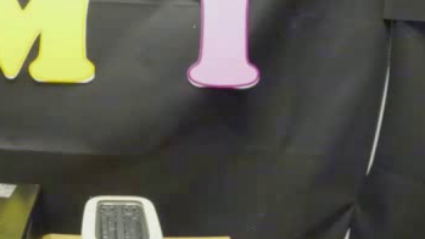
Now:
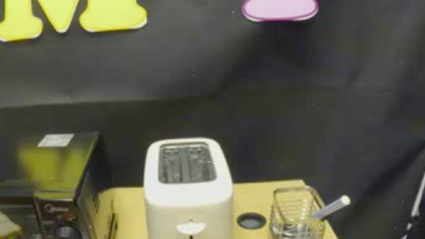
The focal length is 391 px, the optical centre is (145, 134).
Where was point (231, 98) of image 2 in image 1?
[168, 156]
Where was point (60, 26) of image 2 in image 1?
[9, 72]
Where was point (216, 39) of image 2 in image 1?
[158, 100]
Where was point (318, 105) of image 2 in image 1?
[248, 166]
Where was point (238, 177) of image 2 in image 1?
[168, 234]
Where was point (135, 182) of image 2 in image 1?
[72, 232]
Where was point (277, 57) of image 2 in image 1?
[215, 121]
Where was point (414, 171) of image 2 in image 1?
[336, 230]
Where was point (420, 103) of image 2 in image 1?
[347, 170]
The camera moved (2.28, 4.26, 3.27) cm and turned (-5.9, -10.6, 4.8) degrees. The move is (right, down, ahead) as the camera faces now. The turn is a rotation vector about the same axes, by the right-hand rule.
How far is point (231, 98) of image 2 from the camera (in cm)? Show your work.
Same point in image 1: (168, 156)
Lens distortion: too large to triangulate
Estimated depth ≈ 84.9 cm
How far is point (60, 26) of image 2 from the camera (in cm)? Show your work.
Same point in image 1: (9, 72)
Lens distortion: too large to triangulate
Estimated depth ≈ 83.7 cm
